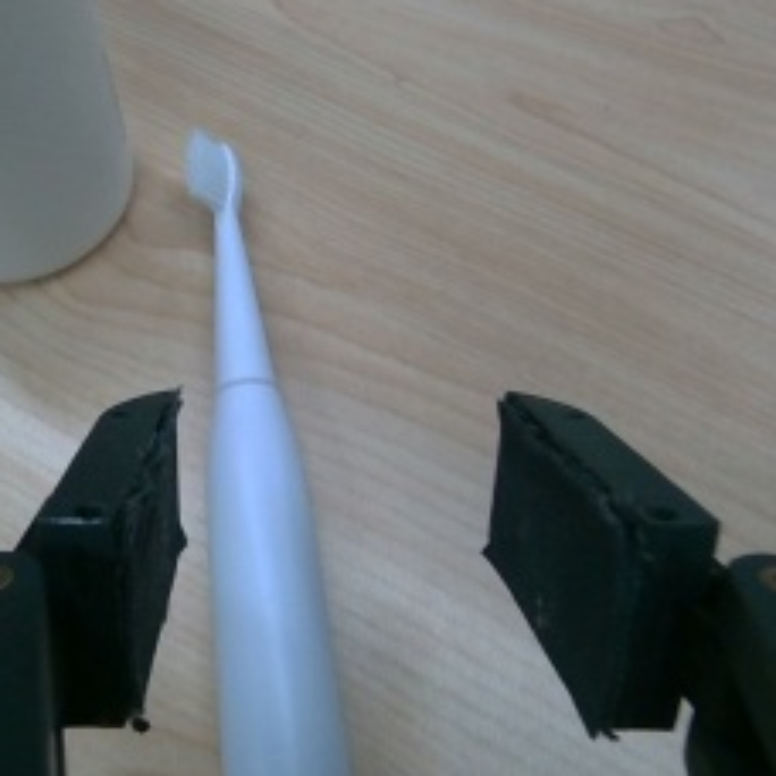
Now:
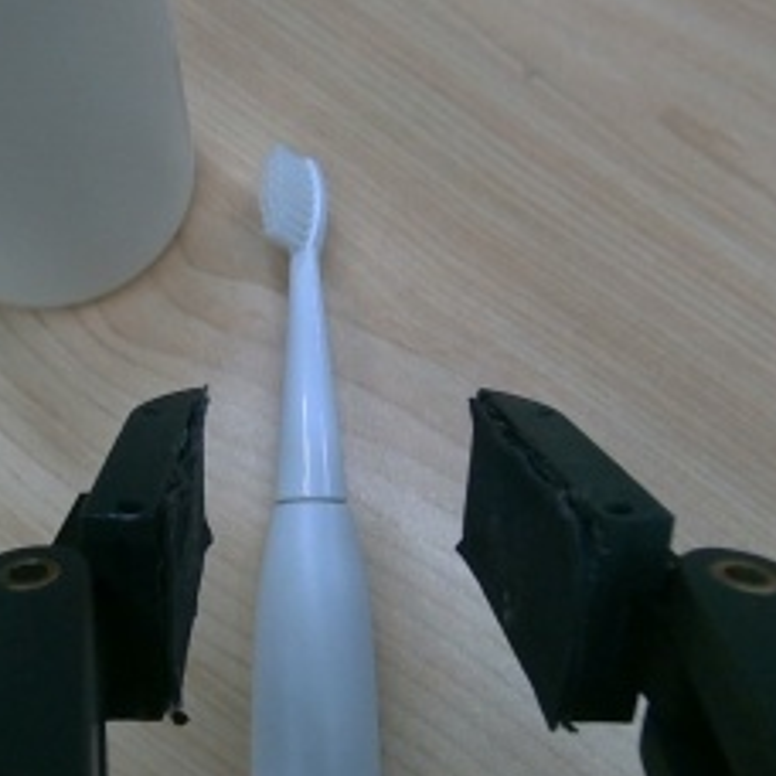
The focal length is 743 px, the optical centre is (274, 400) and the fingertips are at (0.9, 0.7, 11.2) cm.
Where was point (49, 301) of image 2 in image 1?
[16, 276]
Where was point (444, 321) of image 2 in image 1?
[349, 260]
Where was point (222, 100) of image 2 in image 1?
[154, 122]
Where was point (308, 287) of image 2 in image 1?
[230, 235]
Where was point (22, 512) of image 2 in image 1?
[4, 447]
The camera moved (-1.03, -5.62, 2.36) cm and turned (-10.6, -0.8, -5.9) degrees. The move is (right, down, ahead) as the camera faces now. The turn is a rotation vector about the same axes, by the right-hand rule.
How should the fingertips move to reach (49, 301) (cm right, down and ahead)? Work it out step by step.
In image 1: (16, 276)
Lens distortion: small
Without the rotation = (16, 276) rotated by (10.6, 0.8, 5.9) degrees = (36, 102)
Parallax in y = 102 - 301 = -199 px
Pixels from centre = 102 - 400 = -298 px
Depth = (focal length * move down - pixels from centre * move ahead) / parallax = (743 * (-5.62) - (-298) * 2.36) / (-199) = (-4175.66 - (-703.28)) / (-199) = -3472.38 / (-199) = 17.4 cm
Right of the camera = (x - centre x) * depth / focal length = (49 - 274) * 17.4 / 743 = -5.3 cm
Down from the camera = (y - centre y) * depth / focal length = (301 - 400) * 17.4 / 743 = -2.3 cm
From the fingertips = (right, down, depth) - fingertips = (-5.3, -2.3, 17.4) - (0.9, 0.7, 11.2) = (-6.2, -3.0, 6.2) cm
Between the fingers? no
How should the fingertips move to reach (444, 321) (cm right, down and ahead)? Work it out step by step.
In image 1: (349, 260)
Lens distortion: small
Without the rotation = (349, 260) rotated by (10.6, 0.8, 5.9) degrees = (386, 120)
Parallax in y = 120 - 321 = -201 px
Pixels from centre = 120 - 400 = -280 px
Depth = (focal length * move down - pixels from centre * move ahead) / parallax = (743 * (-5.62) - (-280) * 2.36) / (-201) = (-4175.66 - (-660.8)) / (-201) = -3514.86 / (-201) = 17.5 cm
Right of the camera = (x - centre x) * depth / focal length = (444 - 274) * 17.5 / 743 = 4.0 cm
Down from the camera = (y - centre y) * depth / focal length = (321 - 400) * 17.5 / 743 = -1.9 cm
From the fingertips = (right, down, depth) - fingertips = (4.0, -1.9, 17.5) - (0.9, 0.7, 11.2) = (3.1, -2.6, 6.3) cm
Between the fingers? no
